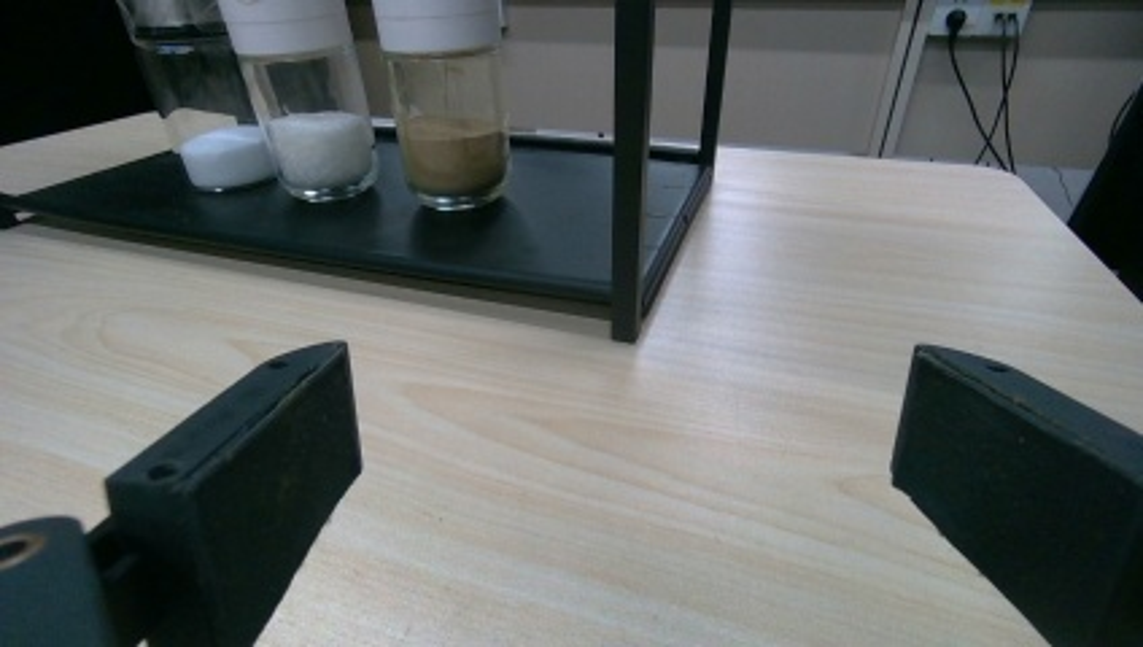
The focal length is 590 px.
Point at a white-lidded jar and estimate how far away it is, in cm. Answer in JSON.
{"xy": [292, 36], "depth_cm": 28.9}
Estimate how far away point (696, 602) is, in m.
0.14
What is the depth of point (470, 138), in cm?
29.7
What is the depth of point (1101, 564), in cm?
6.4
